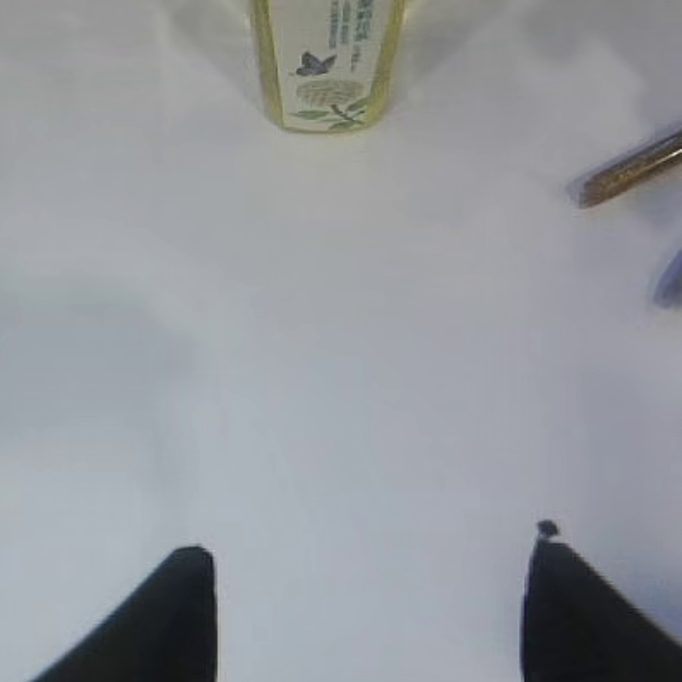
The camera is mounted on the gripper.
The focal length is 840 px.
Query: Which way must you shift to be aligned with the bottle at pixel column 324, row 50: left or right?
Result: Left.
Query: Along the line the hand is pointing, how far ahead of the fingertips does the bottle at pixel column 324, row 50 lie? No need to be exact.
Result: 25 cm.
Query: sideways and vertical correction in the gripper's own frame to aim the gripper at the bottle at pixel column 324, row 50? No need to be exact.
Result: 2 cm left, then 8 cm up.
